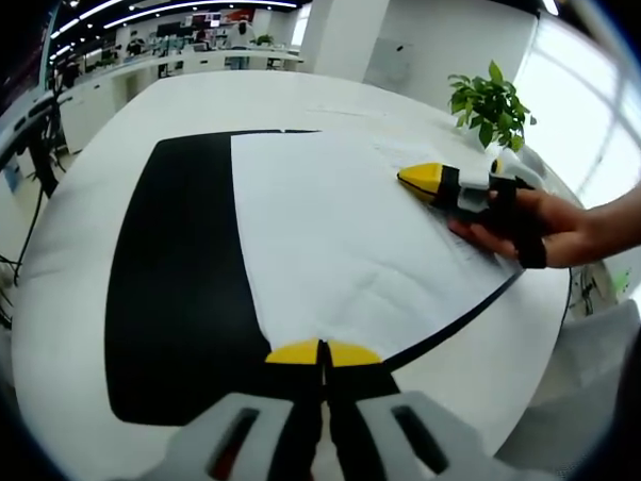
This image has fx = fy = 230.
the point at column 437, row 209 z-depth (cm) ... 23.5
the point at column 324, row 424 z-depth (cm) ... 8.7
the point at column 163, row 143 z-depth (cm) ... 23.1
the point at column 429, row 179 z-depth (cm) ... 20.5
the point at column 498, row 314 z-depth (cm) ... 16.5
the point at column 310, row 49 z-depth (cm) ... 204.8
